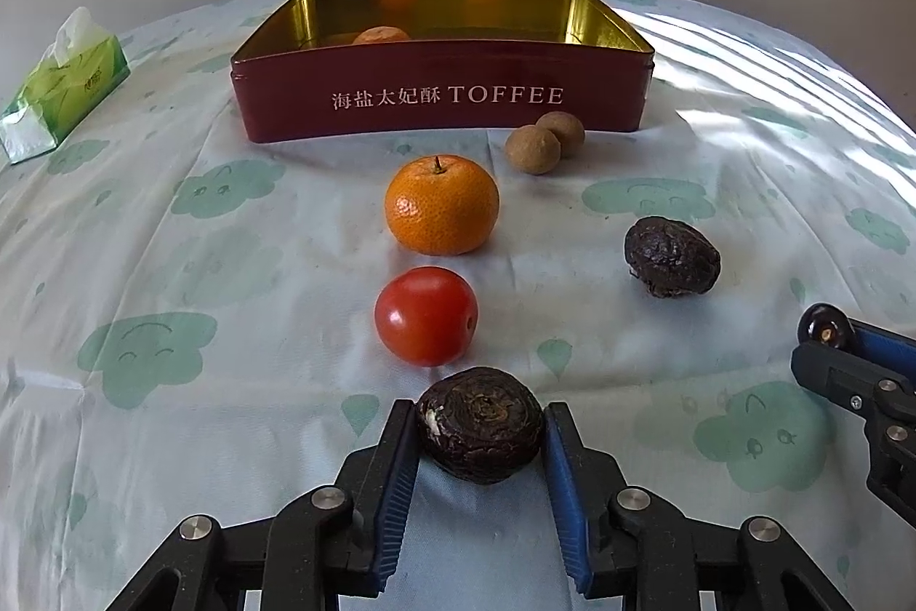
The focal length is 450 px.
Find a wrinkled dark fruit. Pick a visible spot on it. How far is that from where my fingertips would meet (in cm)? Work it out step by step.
Where the fingertips would meet: pixel (478, 412), depth ≈ 13.1 cm
Wrinkled dark fruit: pixel (482, 426), depth ≈ 10.5 cm
Forward = object depth - fingertip depth = 10.5 - 13.1 = -2.6 cm
Right of the fingertips ≈ 0.1 cm
Down from the fingertips ≈ -0.3 cm
Total distance = sqrt(forward^2 + right^2 + down^2) = sqrt((-2.6)^2 + 0.1^2 + (-0.3)^2) = 2.6 cm
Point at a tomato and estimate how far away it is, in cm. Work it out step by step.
Location: (425, 314)
Edge pixels: (376, 303), (475, 328)
Apparent span = sqrt((475 - 376)^2 + (328 - 303)^2) = 102 px
Actual span ≈ 3.0 cm
Depth = focal length * actual span / apparent span = 450 * 3.0 / 102 = 13.2 cm
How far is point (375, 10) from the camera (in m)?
0.316
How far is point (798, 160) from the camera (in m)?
0.247
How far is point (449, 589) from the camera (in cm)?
10.0
